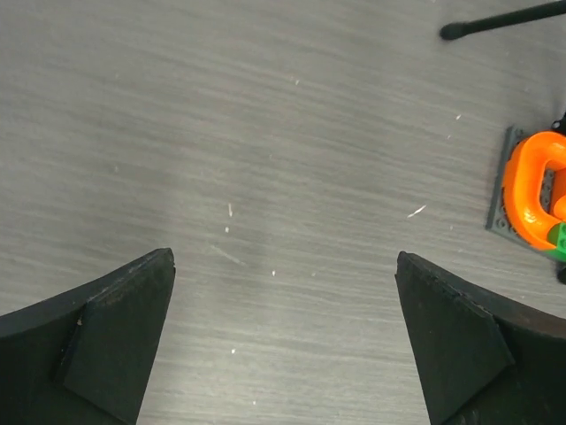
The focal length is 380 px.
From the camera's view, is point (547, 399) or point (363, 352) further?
point (363, 352)

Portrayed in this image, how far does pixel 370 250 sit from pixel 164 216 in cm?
19.0

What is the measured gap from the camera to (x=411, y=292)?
12.9cm

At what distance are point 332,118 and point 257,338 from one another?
8.67 inches

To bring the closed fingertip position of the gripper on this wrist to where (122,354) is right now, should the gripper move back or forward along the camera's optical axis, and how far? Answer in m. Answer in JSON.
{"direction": "back", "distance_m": 0.045}

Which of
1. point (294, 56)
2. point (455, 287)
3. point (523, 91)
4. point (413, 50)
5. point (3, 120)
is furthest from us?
point (523, 91)

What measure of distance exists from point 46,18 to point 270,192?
0.246 meters

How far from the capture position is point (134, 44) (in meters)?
0.347

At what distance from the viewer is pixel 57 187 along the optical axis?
1.021 feet

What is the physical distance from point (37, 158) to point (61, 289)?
0.352ft

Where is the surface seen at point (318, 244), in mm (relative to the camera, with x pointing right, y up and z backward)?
(33, -30, -354)

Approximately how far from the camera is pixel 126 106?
336mm

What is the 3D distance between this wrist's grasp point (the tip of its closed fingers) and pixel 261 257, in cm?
19.2

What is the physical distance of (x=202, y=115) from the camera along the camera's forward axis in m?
0.350

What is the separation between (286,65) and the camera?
1.243 ft

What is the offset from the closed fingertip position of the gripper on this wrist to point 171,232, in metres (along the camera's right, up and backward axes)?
(-0.095, 0.002, -0.176)

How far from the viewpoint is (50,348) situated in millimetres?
74

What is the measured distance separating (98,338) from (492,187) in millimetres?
424

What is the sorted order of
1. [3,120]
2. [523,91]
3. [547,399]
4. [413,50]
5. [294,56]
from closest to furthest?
[547,399]
[3,120]
[294,56]
[413,50]
[523,91]

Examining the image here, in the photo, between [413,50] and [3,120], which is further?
[413,50]

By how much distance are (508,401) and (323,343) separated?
0.277 m

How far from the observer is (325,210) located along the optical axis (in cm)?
36.1

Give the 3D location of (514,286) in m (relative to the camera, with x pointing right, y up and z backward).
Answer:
(0.244, -0.078, -0.395)

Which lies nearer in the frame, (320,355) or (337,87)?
(320,355)

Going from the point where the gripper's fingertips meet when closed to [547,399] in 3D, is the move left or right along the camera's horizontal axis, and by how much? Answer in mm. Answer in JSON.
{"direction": "right", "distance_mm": 44}

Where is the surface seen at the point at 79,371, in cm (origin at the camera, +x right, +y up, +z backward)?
(-4.4, -3.5, -8.3)

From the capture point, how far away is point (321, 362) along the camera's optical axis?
335 mm
